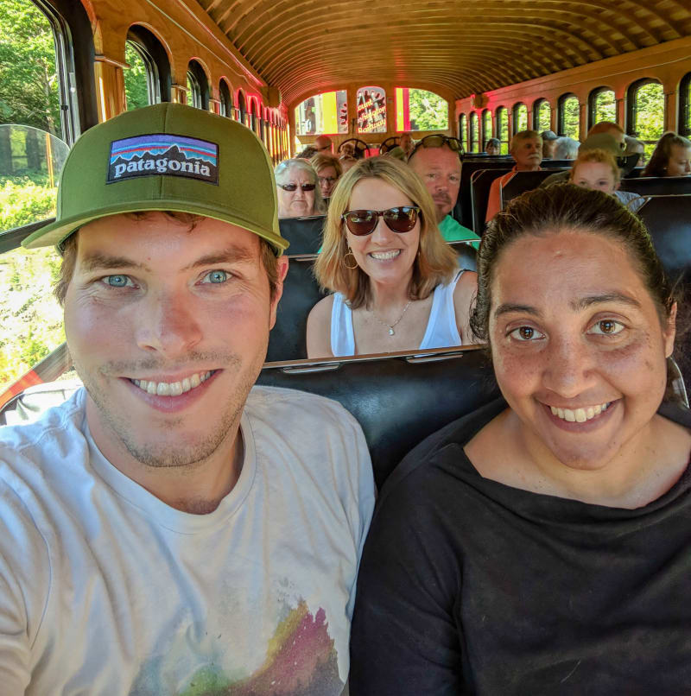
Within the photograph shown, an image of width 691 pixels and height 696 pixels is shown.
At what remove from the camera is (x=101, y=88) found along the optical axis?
5.66 metres

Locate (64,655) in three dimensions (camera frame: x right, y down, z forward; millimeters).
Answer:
(-406, 444, 966)

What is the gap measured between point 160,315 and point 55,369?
2126mm

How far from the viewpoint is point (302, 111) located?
33.3 m

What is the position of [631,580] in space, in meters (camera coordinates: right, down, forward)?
(0.53, 0.43, 1.23)

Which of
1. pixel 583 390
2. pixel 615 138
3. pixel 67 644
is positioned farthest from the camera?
pixel 615 138

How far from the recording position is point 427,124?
112ft

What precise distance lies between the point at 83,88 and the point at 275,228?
16.5 feet

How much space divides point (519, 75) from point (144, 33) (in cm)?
1803

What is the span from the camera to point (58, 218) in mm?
1188

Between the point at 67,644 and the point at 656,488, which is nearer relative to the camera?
the point at 67,644

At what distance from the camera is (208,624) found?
1.08m

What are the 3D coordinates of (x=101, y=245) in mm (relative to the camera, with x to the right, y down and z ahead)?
(-425, -178, 1165)

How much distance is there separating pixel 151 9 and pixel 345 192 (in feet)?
20.0

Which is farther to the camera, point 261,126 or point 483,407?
point 261,126

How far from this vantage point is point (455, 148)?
15.3 ft

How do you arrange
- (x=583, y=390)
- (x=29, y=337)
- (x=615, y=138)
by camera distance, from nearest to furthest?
(x=583, y=390), (x=29, y=337), (x=615, y=138)

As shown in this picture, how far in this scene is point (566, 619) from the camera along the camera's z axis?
1.22 meters

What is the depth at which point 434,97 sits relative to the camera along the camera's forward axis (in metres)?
33.6

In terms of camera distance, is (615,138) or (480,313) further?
(615,138)

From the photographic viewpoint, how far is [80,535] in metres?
1.01

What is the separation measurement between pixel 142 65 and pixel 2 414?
7469 millimetres

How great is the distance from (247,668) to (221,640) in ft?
0.22
